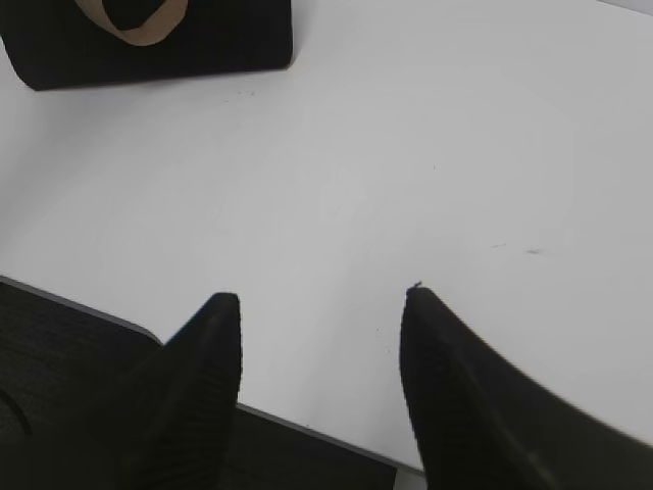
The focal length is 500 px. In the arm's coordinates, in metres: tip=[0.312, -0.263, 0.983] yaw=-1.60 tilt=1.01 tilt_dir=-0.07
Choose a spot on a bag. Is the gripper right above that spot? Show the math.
Bag: at (154, 42)
Going straight down, the gripper lands at: (296, 462)
Error right in the picture ≈ -0.122 m
Error up in the picture ≈ 0.310 m
Picture right, in the arm's axes = (cos(yaw), sin(yaw)) = (cos(-1.60), sin(-1.60)) = (-0.029, -1.000)
Picture up, in the arm's axes = (-sin(yaw), cos(yaw)) = (1.000, -0.029)
Move = error right · picture right + error up · picture up = -0.122 · (-0.029, -1.000) + 0.310 · (1.000, -0.029) = (0.314, 0.113) m
New position = tip + move = (0.312, -0.263) + (0.314, 0.113) = (0.626, -0.150) m
Length of the move = √(0.314² + 0.113²) = 0.334 m
Lined up (within 0.02 m)? 0.334 ≥ 0.02, so no
